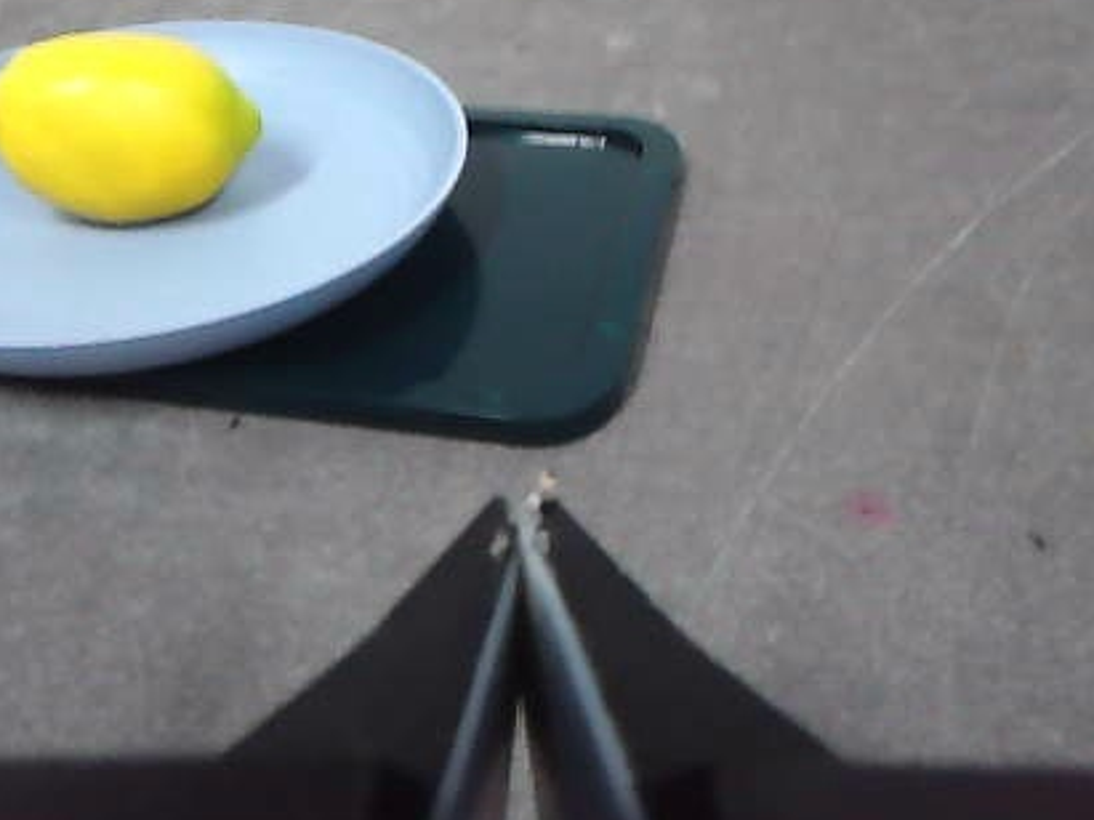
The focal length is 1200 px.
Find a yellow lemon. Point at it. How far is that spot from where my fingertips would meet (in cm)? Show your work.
Where the fingertips would meet: pixel (531, 585), depth ≈ 12.3 cm
Yellow lemon: pixel (118, 126), depth ≈ 34.1 cm
Forward = object depth - fingertip depth = 34.1 - 12.3 = 21.8 cm
Right of the fingertips ≈ -11.5 cm
Down from the fingertips ≈ -7.8 cm
Total distance = sqrt(forward^2 + right^2 + down^2) = sqrt(21.8^2 + (-11.5)^2 + (-7.8)^2) = 25.9 cm
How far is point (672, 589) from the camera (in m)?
0.26
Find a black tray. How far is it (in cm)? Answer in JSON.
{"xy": [504, 334], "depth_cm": 33.0}
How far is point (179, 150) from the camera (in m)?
0.35
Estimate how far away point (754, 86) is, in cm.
45.9
